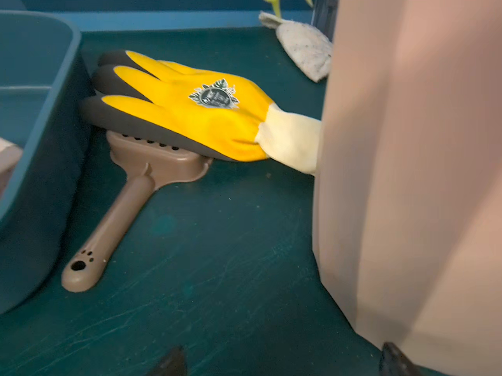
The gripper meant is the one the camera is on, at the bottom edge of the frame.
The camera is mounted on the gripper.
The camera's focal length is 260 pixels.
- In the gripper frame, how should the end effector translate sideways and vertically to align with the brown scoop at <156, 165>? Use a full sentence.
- To line the gripper up with the brown scoop at <156, 165> in its own frame, it should move 104 millimetres left and 25 millimetres up.
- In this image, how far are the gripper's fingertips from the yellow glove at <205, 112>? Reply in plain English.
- Straight-line range from the fingertips to the yellow glove at <205, 112>: 194 millimetres.
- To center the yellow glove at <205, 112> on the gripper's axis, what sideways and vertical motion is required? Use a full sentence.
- To center the yellow glove at <205, 112> on the tool axis, the gripper moves 62 millimetres left and 62 millimetres up.
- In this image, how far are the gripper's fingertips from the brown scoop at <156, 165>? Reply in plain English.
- Straight-line range from the fingertips to the brown scoop at <156, 165>: 187 millimetres.
